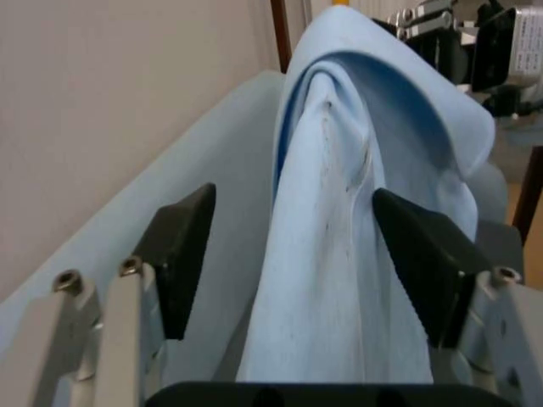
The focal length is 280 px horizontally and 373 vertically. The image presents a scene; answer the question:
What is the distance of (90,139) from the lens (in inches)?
21.30

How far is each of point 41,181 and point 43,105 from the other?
99 millimetres

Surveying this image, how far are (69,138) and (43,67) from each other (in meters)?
0.10

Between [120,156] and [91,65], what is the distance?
0.14 meters

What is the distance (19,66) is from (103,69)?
13.3 centimetres

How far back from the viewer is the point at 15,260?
18.31 inches

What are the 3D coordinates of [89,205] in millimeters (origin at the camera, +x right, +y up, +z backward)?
(-364, -1, -554)

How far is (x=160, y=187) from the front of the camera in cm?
57.4

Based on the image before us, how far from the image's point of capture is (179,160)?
61.8 cm

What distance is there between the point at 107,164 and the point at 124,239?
149mm

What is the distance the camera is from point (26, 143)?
0.46 meters

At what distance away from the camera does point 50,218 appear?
1.637 ft

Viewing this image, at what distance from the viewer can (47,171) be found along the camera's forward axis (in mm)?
487

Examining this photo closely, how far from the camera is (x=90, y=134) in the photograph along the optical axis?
1.771 feet

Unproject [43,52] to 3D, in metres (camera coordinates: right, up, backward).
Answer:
(-0.381, 0.193, -0.461)

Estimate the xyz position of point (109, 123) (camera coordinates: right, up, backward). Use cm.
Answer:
(-33.4, 12.8, -57.0)

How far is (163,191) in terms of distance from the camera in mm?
573

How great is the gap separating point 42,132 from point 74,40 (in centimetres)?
13.8
